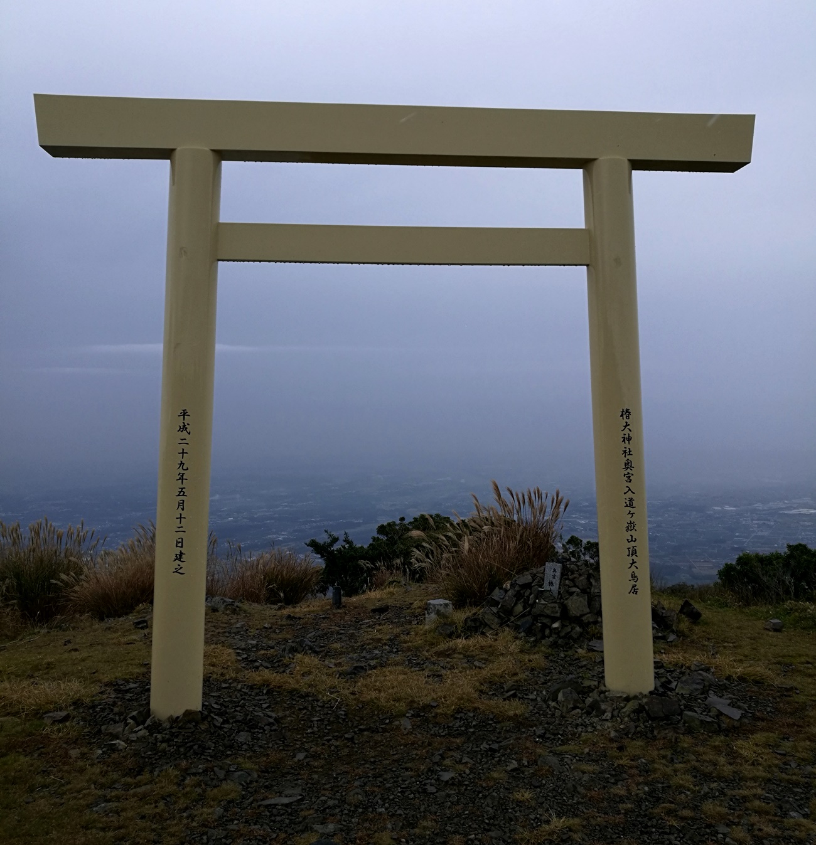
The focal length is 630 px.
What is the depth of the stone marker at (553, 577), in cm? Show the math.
Edges: (559, 563), (554, 597)
Real span across the view ≈ 30.9 cm
Span in pixels = √((559 − 554)² + (597 − 563)²) = 34 px
Distance from the camera = focal length × real span / span in pixels = 630 × 30.9 / 34 = 572.6 cm
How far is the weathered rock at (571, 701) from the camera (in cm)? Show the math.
Edges: (562, 689), (573, 709)
Real span across the view ≈ 15.0 cm
Span in pixels = √((573 − 562)² + (709 − 689)²) = 23 px
Distance from the camera = focal length × real span / span in pixels = 630 × 15.0 / 23 = 410.9 cm
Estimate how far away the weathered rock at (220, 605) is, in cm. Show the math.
Edges: (205, 603), (239, 604)
Real span across the view ≈ 34.5 cm
Span in pixels = √((239 − 205)² + (604 − 603)²) = 34 px
Distance from the camera = focal length × real span / span in pixels = 630 × 34.5 / 34 = 639.3 cm
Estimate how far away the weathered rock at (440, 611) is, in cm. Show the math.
Edges: (425, 611), (452, 611)
Real span across the view ≈ 25.5 cm
Span in pixels = 452 − 425 = 27 px
Distance from the camera = focal length × real span / span in pixels = 630 × 25.5 / 27 = 595.0 cm
